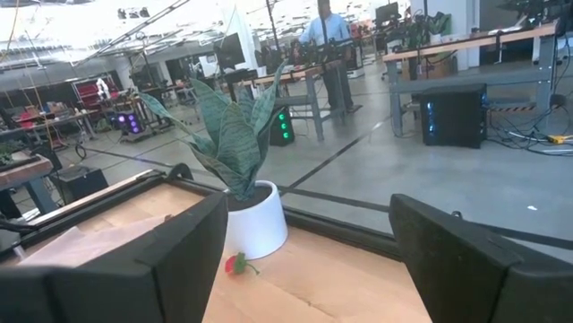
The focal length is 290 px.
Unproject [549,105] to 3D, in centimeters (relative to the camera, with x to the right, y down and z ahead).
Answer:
(204.9, -44.7, 228.2)

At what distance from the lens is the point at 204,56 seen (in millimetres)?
4336

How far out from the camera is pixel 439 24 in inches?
105.99

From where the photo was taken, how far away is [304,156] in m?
2.92

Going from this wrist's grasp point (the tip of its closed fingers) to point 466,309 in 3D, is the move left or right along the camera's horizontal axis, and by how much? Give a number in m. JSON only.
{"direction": "right", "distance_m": 0.033}

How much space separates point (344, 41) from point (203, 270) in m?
3.83

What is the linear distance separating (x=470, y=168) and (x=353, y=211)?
0.98m

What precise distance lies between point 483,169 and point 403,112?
3.350 ft

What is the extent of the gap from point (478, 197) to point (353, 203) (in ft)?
2.49

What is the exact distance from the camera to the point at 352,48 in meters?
3.73

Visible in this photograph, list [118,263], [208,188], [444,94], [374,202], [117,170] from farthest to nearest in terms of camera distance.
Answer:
[117,170] → [444,94] → [374,202] → [208,188] → [118,263]

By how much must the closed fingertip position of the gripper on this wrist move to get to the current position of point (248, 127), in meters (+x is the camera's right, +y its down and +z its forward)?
(-0.056, -0.058, 0.228)

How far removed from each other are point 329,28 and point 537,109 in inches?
89.95

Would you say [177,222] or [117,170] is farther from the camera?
[117,170]

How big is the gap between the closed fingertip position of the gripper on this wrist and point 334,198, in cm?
202.4

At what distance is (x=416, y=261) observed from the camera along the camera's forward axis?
0.297 feet

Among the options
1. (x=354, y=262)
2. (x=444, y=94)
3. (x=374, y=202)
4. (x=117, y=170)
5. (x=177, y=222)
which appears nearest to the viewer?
(x=177, y=222)

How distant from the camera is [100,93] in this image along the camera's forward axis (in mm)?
4065

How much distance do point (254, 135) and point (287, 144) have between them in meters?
3.07

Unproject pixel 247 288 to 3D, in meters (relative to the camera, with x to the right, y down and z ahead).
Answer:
(-0.049, 0.151, 0.352)

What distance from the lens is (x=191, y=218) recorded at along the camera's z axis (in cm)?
8.2

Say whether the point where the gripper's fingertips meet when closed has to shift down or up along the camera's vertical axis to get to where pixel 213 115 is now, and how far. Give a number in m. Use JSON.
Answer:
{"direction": "up", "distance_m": 0.073}

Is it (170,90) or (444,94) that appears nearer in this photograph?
(444,94)

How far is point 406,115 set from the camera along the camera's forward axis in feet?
10.33

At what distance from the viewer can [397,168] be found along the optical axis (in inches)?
91.92

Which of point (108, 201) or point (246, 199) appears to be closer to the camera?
point (246, 199)

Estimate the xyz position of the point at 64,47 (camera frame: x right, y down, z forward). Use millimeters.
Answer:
(-2920, -1498, 3782)
